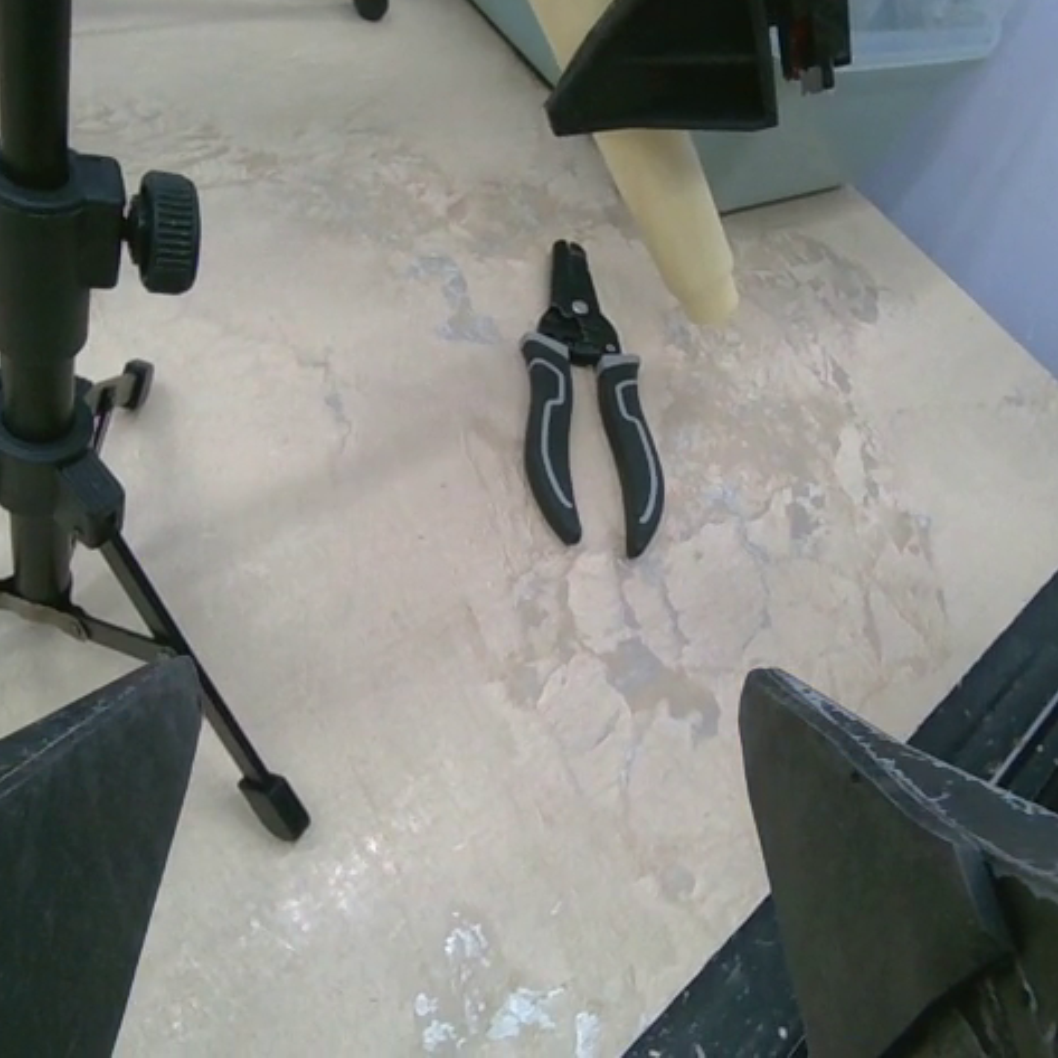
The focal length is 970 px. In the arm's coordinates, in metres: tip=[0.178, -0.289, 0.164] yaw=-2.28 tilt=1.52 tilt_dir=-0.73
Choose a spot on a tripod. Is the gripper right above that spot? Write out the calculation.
Tripod: pixel (12, 419)
Spot straight below the gripper: (294, 947)
Error right in the image ≈ -0.090 m
Error up in the image ≈ 0.072 m
Image right, in the arm's axes = (cos(yaw), sin(yaw)) = (cos(-2.28), sin(-2.28)) = (-0.651, -0.759)
Image up, in the arm's axes = (-sin(yaw), cos(yaw)) = (0.759, -0.651)
Move = error right × image right + error up × image up = -0.090 × (-0.651, -0.759) + 0.072 × (0.759, -0.651) = (0.113, 0.021) m
Target = tip + move = (0.178, -0.289) + (0.113, 0.021) = (0.291, -0.268) m
Length of the move = √(0.113² + 0.021²) = 0.115 m
Lined up (within 0.02 m)? 0.115 ≥ 0.02, so no
